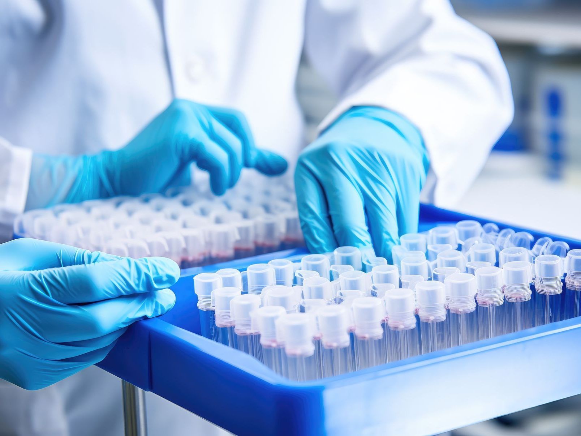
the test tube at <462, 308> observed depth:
24.1 in
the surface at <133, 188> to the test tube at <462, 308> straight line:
14.6 in
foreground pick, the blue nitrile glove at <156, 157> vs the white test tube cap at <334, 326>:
the white test tube cap
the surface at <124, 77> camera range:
37.3 in
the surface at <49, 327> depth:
23.9 in
